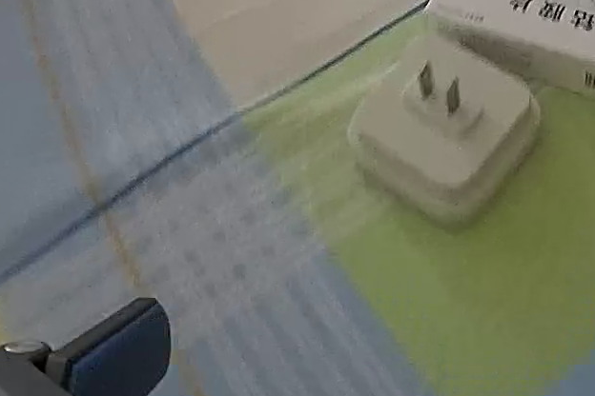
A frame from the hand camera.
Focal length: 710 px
<question>Suppose the image is mirrored so that its top and bottom trade places. Is the white-and-green cardboard medicine box located at (579, 21) then on the left or right side?</question>
<answer>right</answer>
<question>To move the white-and-green cardboard medicine box located at (579, 21) away from the middle of the image, do I slide it right or left?</question>
<answer>right</answer>
